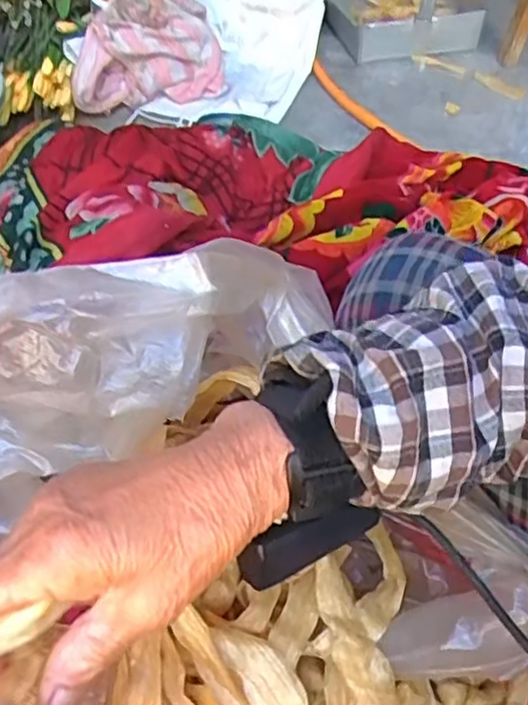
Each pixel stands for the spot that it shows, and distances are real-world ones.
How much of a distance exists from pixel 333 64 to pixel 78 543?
42.71 inches

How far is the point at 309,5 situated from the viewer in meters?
1.129

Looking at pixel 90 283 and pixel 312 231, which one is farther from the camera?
pixel 312 231

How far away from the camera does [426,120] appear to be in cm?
109.0

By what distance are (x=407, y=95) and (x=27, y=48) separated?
0.604 metres

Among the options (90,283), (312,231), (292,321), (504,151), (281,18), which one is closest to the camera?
(90,283)

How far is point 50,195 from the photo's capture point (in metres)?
0.576

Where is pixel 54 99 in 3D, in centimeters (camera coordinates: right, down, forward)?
(-32.5, -39.2, 104.1)

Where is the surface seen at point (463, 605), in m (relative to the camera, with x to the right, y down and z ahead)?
(0.113, 0.143, 0.367)

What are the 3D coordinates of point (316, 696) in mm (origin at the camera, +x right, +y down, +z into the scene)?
(32, 209, 395)

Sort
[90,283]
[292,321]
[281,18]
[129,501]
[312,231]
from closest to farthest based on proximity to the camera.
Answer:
[129,501] < [90,283] < [292,321] < [312,231] < [281,18]

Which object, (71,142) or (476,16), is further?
(476,16)

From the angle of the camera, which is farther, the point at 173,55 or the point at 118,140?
the point at 173,55

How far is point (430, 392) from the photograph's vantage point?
0.268 m

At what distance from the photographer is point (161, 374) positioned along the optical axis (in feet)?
1.077

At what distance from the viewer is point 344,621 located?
1.188 feet

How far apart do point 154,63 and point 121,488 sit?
3.040 feet

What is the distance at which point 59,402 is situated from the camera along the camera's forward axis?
0.316m

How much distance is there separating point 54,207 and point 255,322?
25.1 centimetres

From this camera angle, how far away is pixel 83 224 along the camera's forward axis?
1.671 ft

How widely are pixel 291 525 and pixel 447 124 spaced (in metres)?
0.904

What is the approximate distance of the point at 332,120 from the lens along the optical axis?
1055mm

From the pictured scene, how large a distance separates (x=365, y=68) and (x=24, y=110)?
0.550 metres
